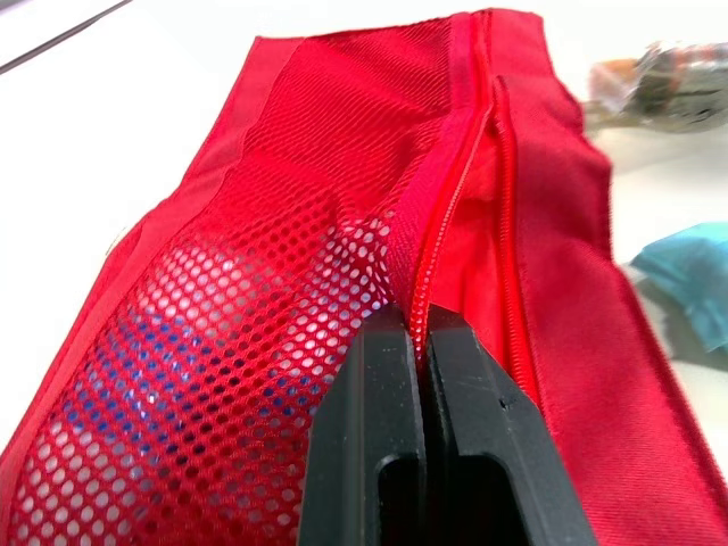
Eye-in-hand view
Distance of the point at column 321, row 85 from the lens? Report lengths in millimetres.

About 191 millimetres.

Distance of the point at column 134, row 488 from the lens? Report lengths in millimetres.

About 87 millimetres.

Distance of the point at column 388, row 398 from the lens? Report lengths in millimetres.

About 61 millimetres.

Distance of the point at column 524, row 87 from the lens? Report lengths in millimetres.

About 182 millimetres.

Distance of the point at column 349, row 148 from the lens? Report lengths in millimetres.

About 157 millimetres.

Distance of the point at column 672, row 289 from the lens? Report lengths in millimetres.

About 119 millimetres.

